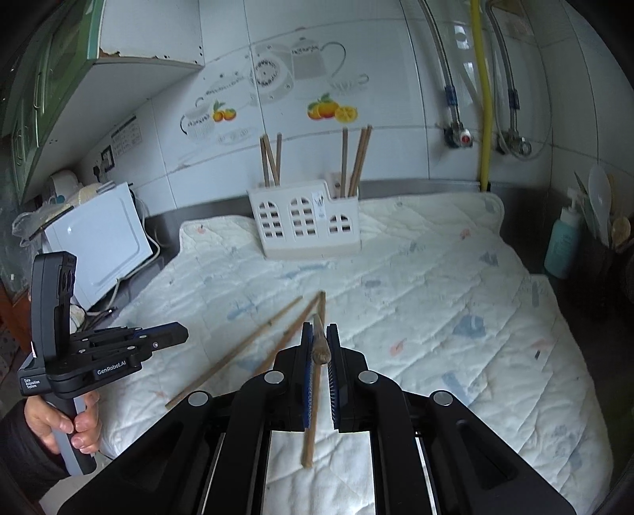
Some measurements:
Input: Okay, the surface at [327, 107] versus the surface at [142, 200]: which one's closer to the camera? Use a full sentence.
Output: Looking at the surface at [327, 107] and the surface at [142, 200], the camera sits closer to the surface at [327, 107].
Input: What's the length of the vector from the surface at [363, 344] to the surface at [217, 178] in meters? Use a full sentence.
Output: A straight line from the surface at [363, 344] to the surface at [217, 178] would be 0.510 metres long.
Input: How far is the surface at [146, 115] from where the picture was taken in meters? Use a full sentence.
Output: The surface at [146, 115] appears at a camera distance of 0.464 metres.
Input: Give the 3D distance separating the surface at [327, 107] and the surface at [146, 115]. Use meters. Use a full sentence.
Output: As the crow flies, the surface at [327, 107] to the surface at [146, 115] is 0.526 metres.
Input: Which has the larger distance to the camera, the surface at [211, 102] or the surface at [434, 429]? Use a full sentence.
Output: In this photo, of the surface at [211, 102] and the surface at [434, 429], the more distant one is the surface at [211, 102].
Input: How long would a straight line from the surface at [211, 102] to the surface at [142, 200] be in meters? Use a full sentence.
Output: The actual distance between the surface at [211, 102] and the surface at [142, 200] is close to 0.407 metres.
Input: What's the depth of the surface at [217, 178] in this frame in meters? Use a full sentence.
Output: The surface at [217, 178] is at a depth of 0.540 metres.
Input: At what distance from the camera does the surface at [363, 344] appear in meters? Use a full sentence.
Output: In this image, the depth of the surface at [363, 344] is roughly 0.262 metres.
